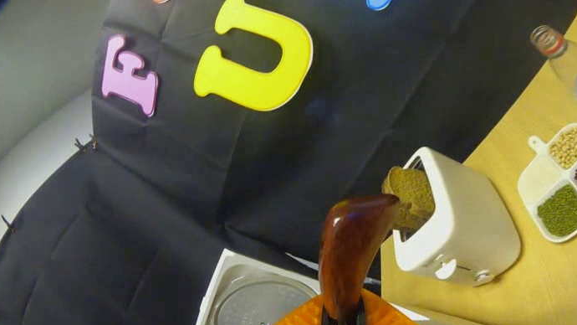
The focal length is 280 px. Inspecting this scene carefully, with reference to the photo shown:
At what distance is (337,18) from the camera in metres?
0.526

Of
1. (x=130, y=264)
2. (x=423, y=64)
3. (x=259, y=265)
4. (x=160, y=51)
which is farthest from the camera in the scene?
(x=130, y=264)

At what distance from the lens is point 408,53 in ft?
1.698

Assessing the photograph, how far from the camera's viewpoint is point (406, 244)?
33.6cm

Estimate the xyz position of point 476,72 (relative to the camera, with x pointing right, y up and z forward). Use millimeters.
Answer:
(416, 249, 474)

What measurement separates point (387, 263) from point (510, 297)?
435 millimetres

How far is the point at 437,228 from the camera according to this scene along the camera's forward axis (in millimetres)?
278

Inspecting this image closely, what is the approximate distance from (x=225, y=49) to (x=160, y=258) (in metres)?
0.882

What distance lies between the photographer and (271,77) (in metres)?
0.658

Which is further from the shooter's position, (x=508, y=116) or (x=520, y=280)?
(x=508, y=116)

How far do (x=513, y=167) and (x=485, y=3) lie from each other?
418 mm

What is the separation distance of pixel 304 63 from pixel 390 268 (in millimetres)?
641

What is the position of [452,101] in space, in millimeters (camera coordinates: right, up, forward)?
(384, 174, 542)

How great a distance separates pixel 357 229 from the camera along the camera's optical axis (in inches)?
3.32

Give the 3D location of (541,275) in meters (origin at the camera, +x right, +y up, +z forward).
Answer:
(0.328, -0.169, 0.203)

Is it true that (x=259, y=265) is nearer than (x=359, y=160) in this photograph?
Yes

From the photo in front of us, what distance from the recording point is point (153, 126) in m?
0.865

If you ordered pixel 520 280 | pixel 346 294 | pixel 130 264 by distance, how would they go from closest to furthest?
pixel 346 294, pixel 520 280, pixel 130 264

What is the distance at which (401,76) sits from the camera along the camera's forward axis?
55.8cm

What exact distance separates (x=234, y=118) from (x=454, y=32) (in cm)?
62.4

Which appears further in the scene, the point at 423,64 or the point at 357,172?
the point at 357,172

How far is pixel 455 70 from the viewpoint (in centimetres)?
49.6

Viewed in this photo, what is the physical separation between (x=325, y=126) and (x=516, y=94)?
0.510 meters
